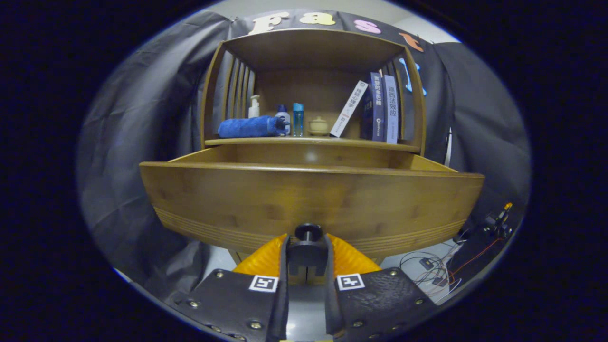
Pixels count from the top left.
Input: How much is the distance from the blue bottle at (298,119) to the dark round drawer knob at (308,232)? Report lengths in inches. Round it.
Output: 20
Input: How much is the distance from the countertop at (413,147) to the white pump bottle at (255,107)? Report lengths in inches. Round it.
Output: 21
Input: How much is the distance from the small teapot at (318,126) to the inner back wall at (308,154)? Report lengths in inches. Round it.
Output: 8
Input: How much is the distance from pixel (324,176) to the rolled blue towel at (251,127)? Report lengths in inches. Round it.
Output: 12
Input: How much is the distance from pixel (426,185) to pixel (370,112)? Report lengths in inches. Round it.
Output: 15
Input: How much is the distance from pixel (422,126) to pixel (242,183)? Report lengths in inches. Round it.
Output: 15
